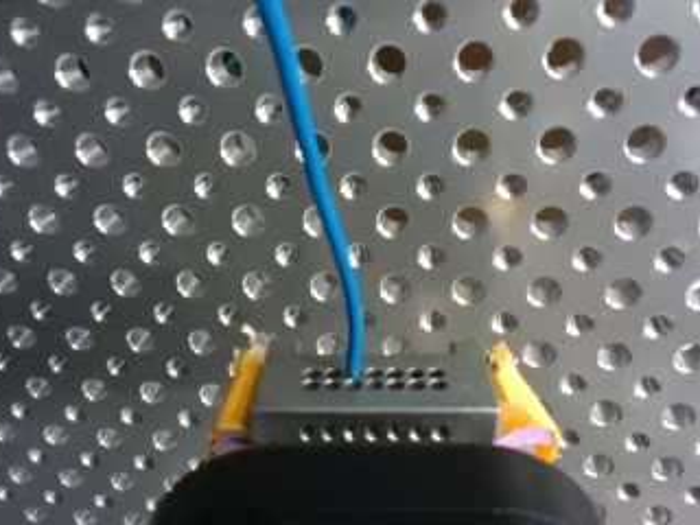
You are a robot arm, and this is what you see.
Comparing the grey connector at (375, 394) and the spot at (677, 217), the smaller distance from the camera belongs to the grey connector at (375, 394).
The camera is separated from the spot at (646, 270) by 17.0 centimetres.
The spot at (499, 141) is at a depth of 16.1 centimetres.
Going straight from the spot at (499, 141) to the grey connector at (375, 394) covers 7.8 centimetres.
